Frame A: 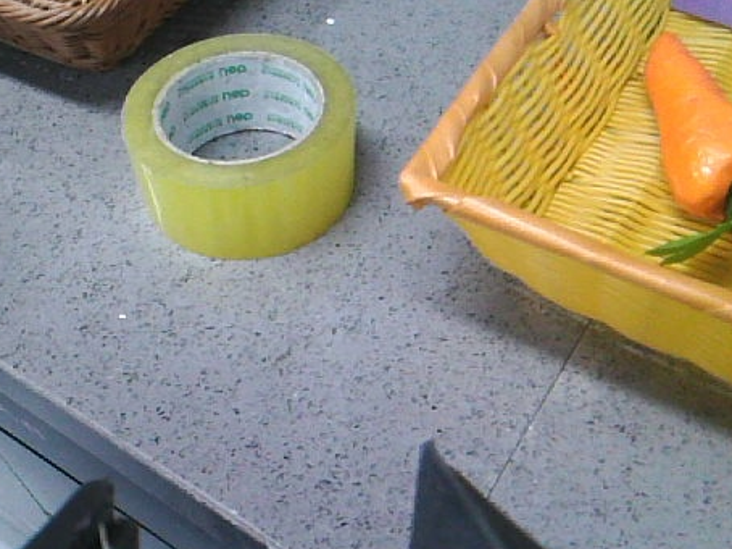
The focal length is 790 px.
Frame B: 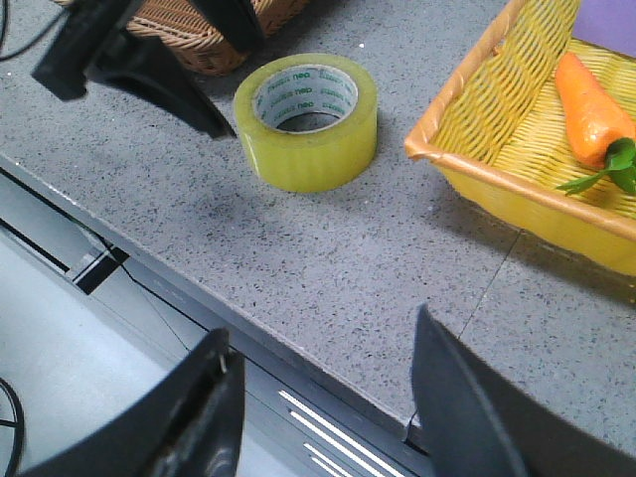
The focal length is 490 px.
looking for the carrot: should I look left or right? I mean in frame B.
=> right
